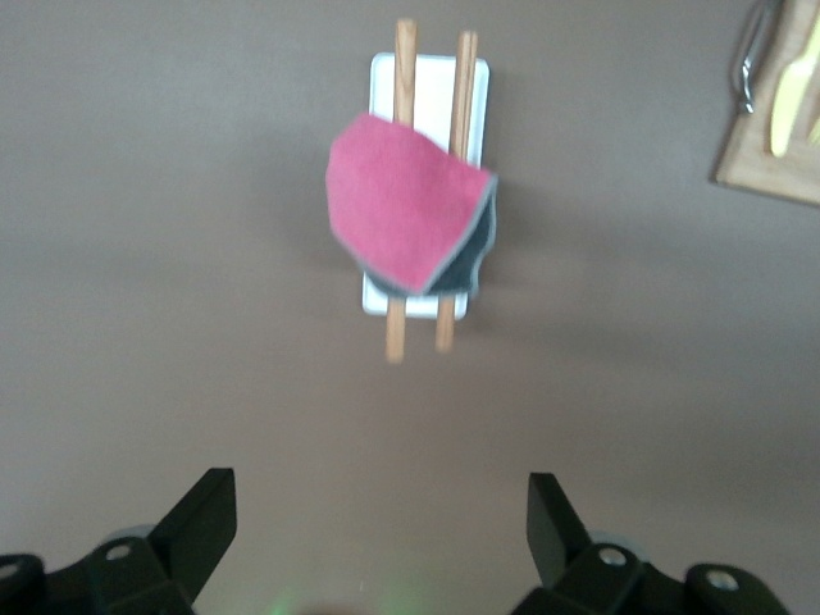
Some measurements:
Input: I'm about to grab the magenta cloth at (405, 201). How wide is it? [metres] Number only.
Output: 0.11
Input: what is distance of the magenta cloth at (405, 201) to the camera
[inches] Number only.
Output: 13
